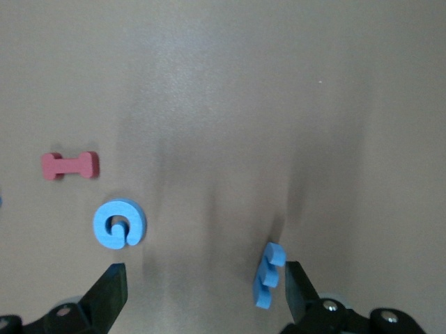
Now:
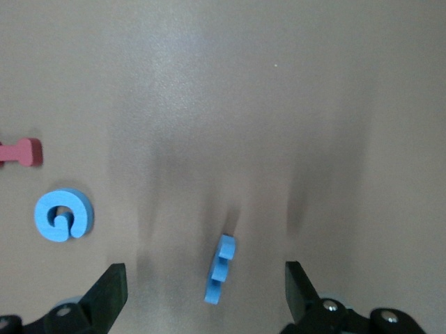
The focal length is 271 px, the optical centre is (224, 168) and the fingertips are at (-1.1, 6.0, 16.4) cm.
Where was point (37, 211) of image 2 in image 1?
[95, 220]
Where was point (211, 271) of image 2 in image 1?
[260, 277]
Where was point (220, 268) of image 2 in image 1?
[271, 274]
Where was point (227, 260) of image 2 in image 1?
[276, 266]
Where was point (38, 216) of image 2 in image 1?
[97, 224]
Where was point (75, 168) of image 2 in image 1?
[130, 179]
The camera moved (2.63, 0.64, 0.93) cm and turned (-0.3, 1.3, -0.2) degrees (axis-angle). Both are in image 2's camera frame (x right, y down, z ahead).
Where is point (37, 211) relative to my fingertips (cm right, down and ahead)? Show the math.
Same point in image 1: (95, 220)
Lens distortion: small
Corrected for the turn = (95, 220) rotated by (0.3, -1.3, 0.2) degrees = (87, 219)
Parallax in x = 87 - 37 = 50 px
Pixels from centre = 87 - 224 = -137 px
Depth = (focal length * move right - pixels from centre * move ahead) / parallax = (271 * 2.63 - (-137) * 0.93) / 50 = (712.73 - (-127.41)) / 50 = 840.14 / 50 = 16.8 cm
Right of the camera ~ -11.8 cm
Down from the camera ~ 2.7 cm
From the fingertips = (right, down, depth) - fingertips = (-11.8, 2.7, 16.8) - (-1.1, 6.0, 16.4) = (-10.7, -3.3, 0.4) cm
Between the fingers? no
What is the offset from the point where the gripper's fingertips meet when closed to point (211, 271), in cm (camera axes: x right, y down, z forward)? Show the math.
Same point in image 1: (260, 277)
Lens distortion: small
Corrected for the turn = (260, 277) rotated by (0.3, -1.3, 0.2) degrees = (253, 275)
Parallax in x = 253 - 211 = 42 px
Pixels from centre = 253 - 224 = 29 px
Depth = (focal length * move right - pixels from centre * move ahead) / parallax = (271 * 2.63 - 29 * 0.93) / 42 = (712.73 - 26.97) / 42 = 685.76 / 42 = 16.3 cm
Right of the camera = (x - centre x) * depth / focal length = (211 - 224) * 16.3 / 271 = -0.8 cm
Down from the camera = (y - centre y) * depth / focal length = (271 - 168) * 16.3 / 271 = 6.2 cm
From the fingertips = (right, down, depth) - fingertips = (-0.8, 6.2, 16.3) - (-1.1, 6.0, 16.4) = (0.3, 0.2, -0.1) cm
Between the fingers? yes
